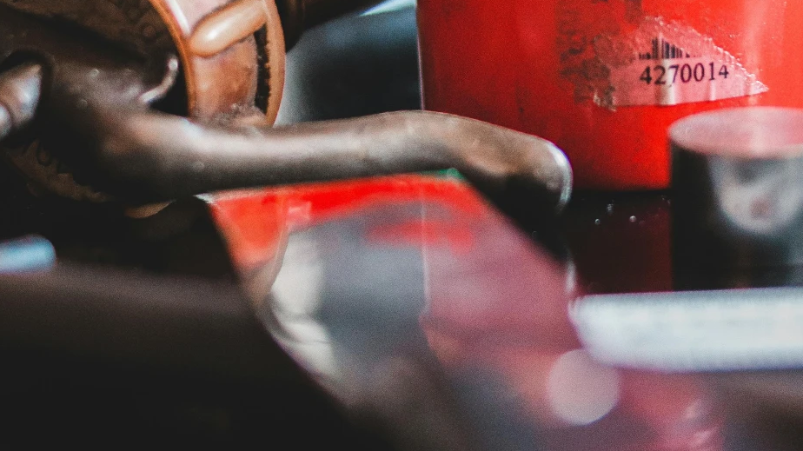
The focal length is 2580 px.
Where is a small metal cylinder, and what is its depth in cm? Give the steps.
Pixel: (759, 199)
Edges: (754, 287), (765, 105)
Span in pixels = sqrt((765 - 754)^2 + (287 - 105)^2) = 182 px
Physical span ≈ 3.0 cm
Depth = focal length * physical span / span in pixels = 2580 * 3.0 / 182 = 42.5 cm
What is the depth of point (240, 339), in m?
0.404
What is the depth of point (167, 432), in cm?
38.6
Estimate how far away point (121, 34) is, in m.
0.450
